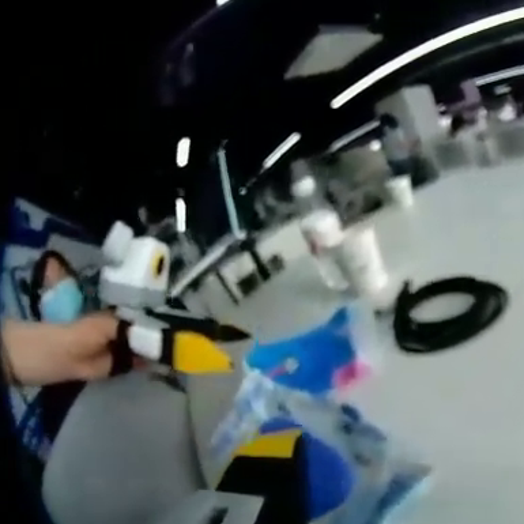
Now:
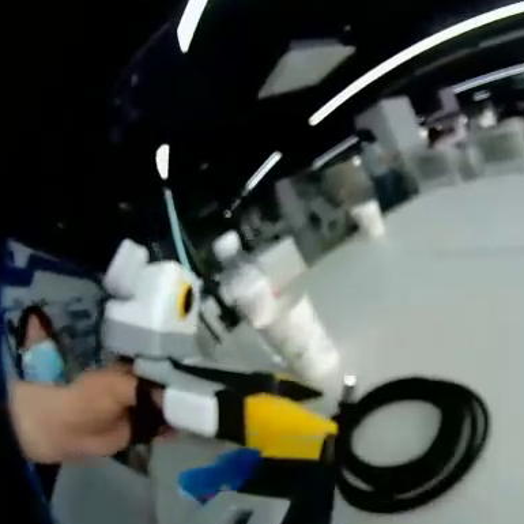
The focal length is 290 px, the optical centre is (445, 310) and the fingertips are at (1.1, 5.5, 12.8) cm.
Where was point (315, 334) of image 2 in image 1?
[375, 261]
